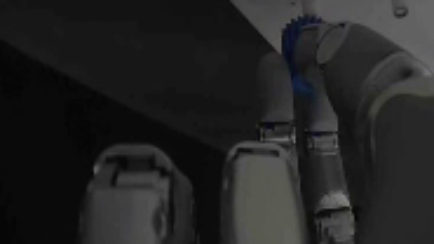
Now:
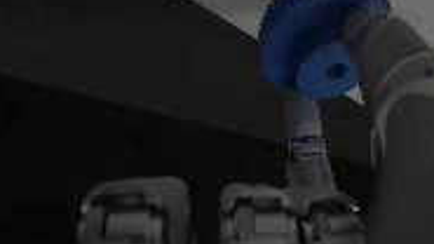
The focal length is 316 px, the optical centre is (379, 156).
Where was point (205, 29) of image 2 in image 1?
out of view
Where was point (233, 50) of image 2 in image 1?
out of view
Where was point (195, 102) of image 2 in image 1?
[126, 73]
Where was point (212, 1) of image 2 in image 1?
out of view
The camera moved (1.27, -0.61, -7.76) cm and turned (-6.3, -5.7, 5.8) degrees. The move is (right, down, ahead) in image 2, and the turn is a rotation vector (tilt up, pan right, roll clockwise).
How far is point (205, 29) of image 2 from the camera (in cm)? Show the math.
In image 1: out of view, so can't triangulate
Depth ≈ 17.0 cm
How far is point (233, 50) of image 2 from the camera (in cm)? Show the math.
In image 1: out of view, so can't triangulate
Depth ≈ 19.9 cm
